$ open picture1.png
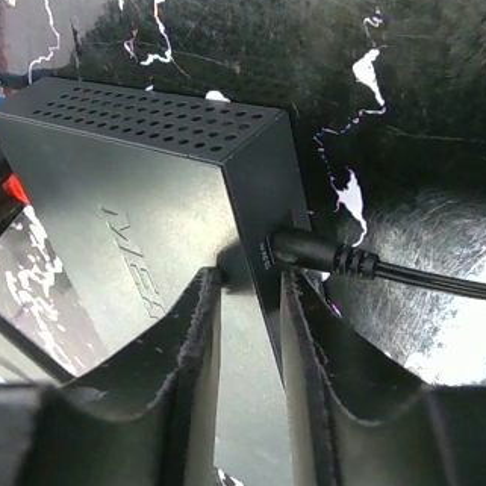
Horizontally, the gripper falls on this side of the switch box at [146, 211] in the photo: right
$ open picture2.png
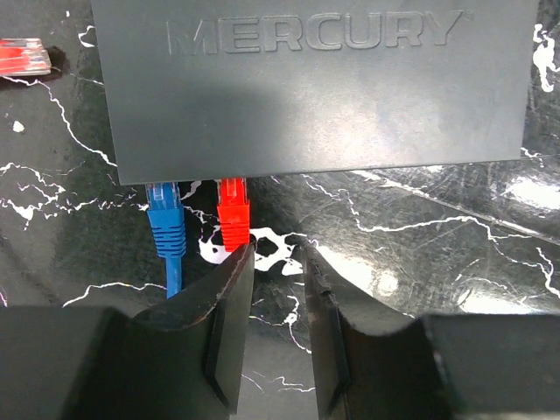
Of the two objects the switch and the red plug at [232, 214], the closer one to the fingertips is the red plug.
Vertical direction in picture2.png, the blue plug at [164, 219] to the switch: up.
